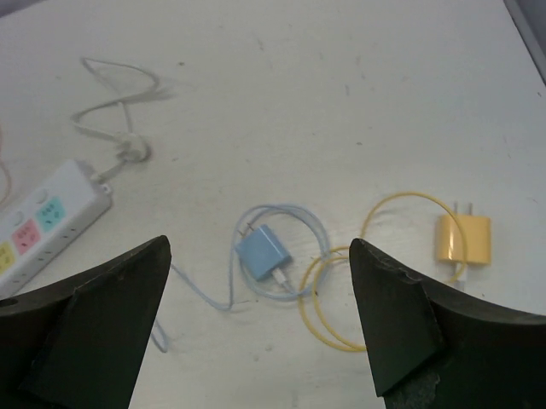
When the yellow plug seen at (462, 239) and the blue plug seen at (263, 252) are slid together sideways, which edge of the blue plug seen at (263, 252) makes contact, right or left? right
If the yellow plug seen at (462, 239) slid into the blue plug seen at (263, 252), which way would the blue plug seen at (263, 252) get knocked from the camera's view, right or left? left
